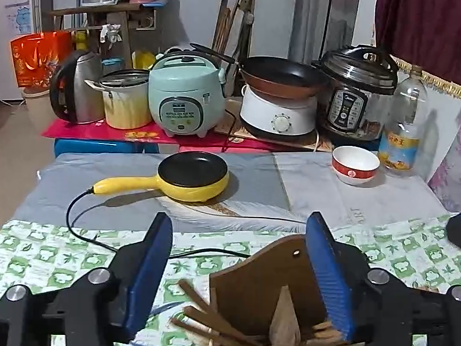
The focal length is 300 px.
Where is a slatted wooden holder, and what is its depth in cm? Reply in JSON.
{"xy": [243, 291], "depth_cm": 24.8}
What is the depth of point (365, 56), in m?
0.852
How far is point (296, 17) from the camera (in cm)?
209.6
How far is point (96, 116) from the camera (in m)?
0.865
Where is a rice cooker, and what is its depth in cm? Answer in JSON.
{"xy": [186, 99], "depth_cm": 73.5}
